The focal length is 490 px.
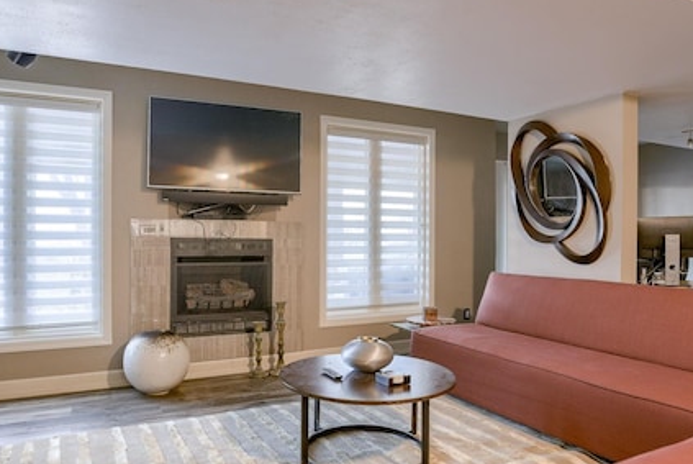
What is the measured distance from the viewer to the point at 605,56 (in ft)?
9.87

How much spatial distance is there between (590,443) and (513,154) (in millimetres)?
2672

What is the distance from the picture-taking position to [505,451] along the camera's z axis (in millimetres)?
2690

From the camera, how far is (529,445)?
2.79m

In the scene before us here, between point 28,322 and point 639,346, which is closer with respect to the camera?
point 639,346

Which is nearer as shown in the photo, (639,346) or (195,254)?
(639,346)

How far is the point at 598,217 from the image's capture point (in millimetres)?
3820

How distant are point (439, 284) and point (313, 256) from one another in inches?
61.5

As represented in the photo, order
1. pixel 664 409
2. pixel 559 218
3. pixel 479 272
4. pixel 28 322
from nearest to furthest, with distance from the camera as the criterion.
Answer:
pixel 664 409, pixel 28 322, pixel 559 218, pixel 479 272

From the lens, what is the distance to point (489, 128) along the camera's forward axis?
5.76 metres

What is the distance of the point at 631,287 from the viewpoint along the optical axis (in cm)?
324

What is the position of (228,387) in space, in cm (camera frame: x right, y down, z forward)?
(-95, 125, 382)

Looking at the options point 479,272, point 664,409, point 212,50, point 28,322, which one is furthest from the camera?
point 479,272

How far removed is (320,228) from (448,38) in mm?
2367

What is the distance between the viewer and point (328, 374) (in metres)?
2.52

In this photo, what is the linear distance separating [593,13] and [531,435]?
7.49 feet

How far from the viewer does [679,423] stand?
7.25ft

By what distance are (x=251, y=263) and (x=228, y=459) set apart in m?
2.12

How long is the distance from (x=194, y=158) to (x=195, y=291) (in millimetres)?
1128

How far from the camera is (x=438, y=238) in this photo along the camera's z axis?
542 centimetres

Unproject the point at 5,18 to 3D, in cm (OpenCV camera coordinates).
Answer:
(-168, -105, 235)

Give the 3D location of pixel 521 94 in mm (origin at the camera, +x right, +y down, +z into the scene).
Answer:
(1309, -1031, 3836)

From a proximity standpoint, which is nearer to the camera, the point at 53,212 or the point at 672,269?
the point at 53,212
